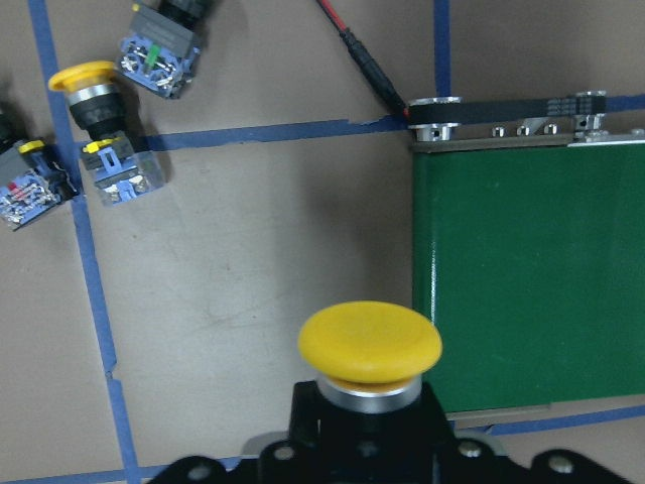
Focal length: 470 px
> Compare the surface at 179,206 with the surface at 534,419: which one is closer to the camera?
A: the surface at 179,206
B: the surface at 534,419
A: the surface at 179,206
> Can you tell how far the surface at 481,329 is from the camera?
A: 13.6 centimetres
B: 26.2 centimetres
B: 26.2 centimetres
> How far is the surface at 398,151 from me, looking through this camera?
A: 45.0 centimetres
B: 30.7 centimetres
C: 21.0 centimetres
D: 65.9 centimetres
B: 30.7 centimetres
